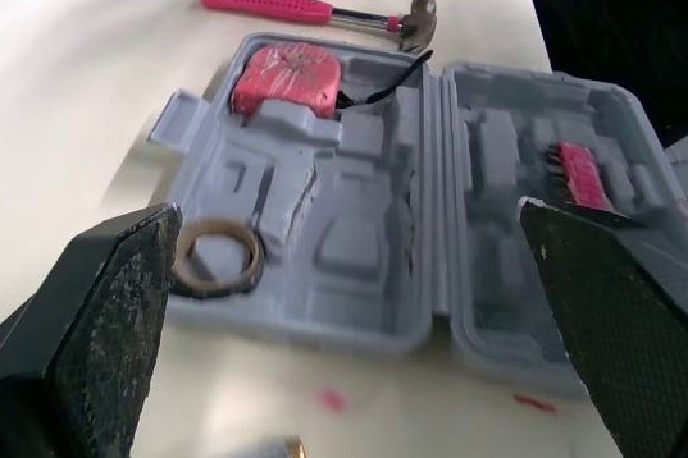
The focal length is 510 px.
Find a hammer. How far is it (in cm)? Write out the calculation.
Position in the image: (415, 27)
Endpoints: (245, 12), (434, 24)
Size in the image = sqrt((434 - 245)^2 + (24 - 12)^2) = 189 px
True size: about 14.1 cm
Depth = focal length * true size / size in the image = 510 * 14.1 / 189 = 38.0 cm
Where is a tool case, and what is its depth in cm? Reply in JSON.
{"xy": [378, 205], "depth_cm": 25.4}
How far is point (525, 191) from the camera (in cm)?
25.9
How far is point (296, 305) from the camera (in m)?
0.21
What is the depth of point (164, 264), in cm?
9.3
